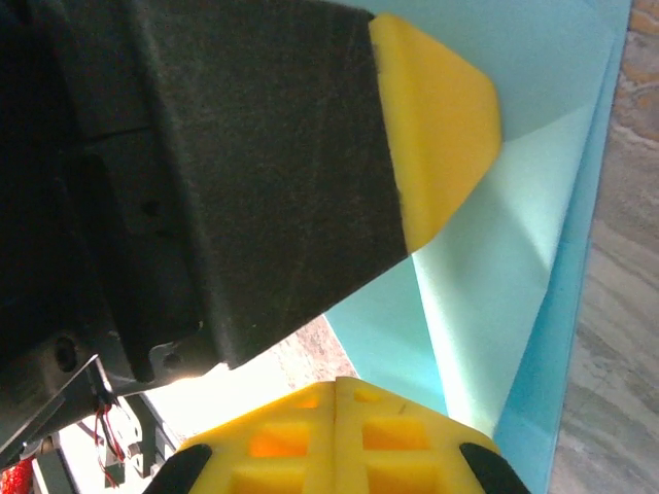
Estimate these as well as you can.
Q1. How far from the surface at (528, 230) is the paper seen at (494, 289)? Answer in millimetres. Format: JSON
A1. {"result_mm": 16}

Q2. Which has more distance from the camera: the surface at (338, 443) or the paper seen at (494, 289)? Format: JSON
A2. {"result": "paper seen at (494, 289)"}

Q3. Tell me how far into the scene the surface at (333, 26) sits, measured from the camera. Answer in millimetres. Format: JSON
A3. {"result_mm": 54}

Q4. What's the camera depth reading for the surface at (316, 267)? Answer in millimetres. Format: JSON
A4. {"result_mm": 60}

